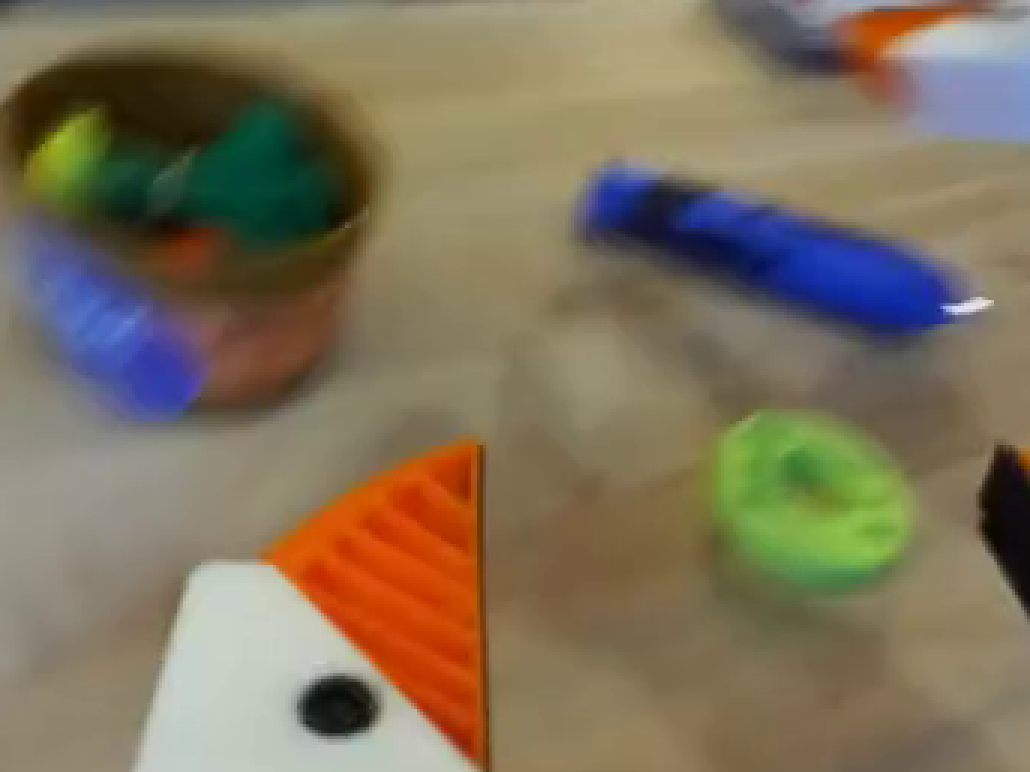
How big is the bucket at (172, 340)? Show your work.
Physical span ~ 15.1 cm
Opposite edges: (186, 52), (186, 410)
Apparent span = 410 - 52 = 358 px
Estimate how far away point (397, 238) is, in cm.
55.5
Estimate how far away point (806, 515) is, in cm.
47.0
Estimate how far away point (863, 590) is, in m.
0.477
